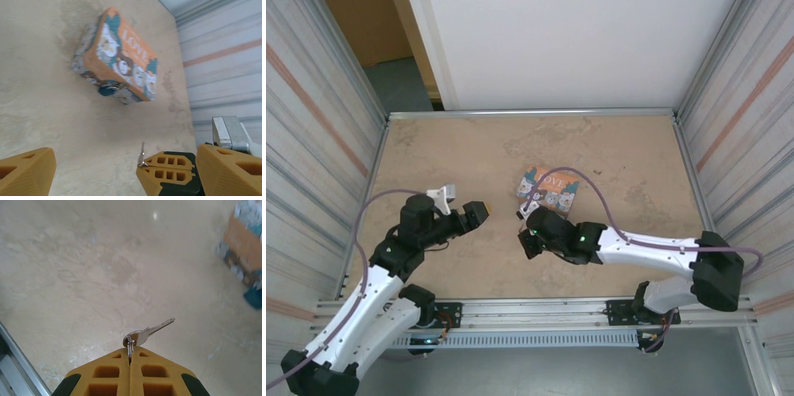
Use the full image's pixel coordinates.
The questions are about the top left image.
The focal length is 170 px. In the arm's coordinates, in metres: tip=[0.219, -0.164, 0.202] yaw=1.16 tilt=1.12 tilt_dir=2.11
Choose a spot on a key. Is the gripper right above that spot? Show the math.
Key: pixel (141, 155)
Spot straight below the gripper: (7, 153)
Offset right in the picture ≈ 0.115 m
Offset up in the picture ≈ -0.001 m
Picture right, in the arm's axes = (cos(yaw), sin(yaw)) = (cos(1.16), sin(1.16)) = (0.399, 0.917)
Picture up, in the arm's axes = (-sin(yaw), cos(yaw)) = (-0.917, 0.399)
Move = offset right * picture right + offset up * picture up = 0.115 * (0.399, 0.917) + (-0.001) * (-0.917, 0.399) = (0.047, 0.105) m
New position = tip + move = (0.219, -0.164) + (0.047, 0.105) = (0.266, -0.059) m
Length of the move = sqrt(0.047^2 + 0.105^2) = 0.115 m
Lined up (within 0.02 m)? 0.115 >= 0.02, so no
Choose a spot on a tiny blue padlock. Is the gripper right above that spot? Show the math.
Tiny blue padlock: pixel (108, 89)
Spot straight below the gripper: (7, 153)
Offset right in the picture ≈ 0.143 m
Offset up in the picture ≈ 0.121 m
Picture right, in the arm's axes = (cos(yaw), sin(yaw)) = (cos(1.16), sin(1.16)) = (0.399, 0.917)
Picture up, in the arm's axes = (-sin(yaw), cos(yaw)) = (-0.917, 0.399)
Move = offset right * picture right + offset up * picture up = 0.143 * (0.399, 0.917) + 0.121 * (-0.917, 0.399) = (-0.054, 0.179) m
New position = tip + move = (0.219, -0.164) + (-0.054, 0.179) = (0.165, 0.015) m
Length of the move = sqrt((-0.054)^2 + 0.179^2) = 0.187 m
Lined up (within 0.02 m)? 0.187 >= 0.02, so no
